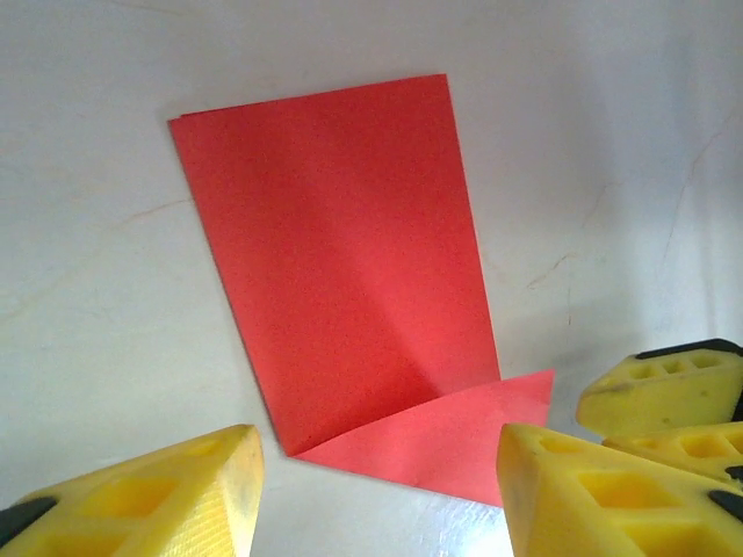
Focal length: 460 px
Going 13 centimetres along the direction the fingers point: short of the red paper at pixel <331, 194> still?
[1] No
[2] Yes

1

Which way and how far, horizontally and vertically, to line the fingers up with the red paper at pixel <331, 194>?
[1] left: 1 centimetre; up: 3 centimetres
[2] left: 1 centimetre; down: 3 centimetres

1

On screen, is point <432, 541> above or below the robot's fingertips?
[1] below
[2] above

1

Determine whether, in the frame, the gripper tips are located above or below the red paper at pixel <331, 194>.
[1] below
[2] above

1

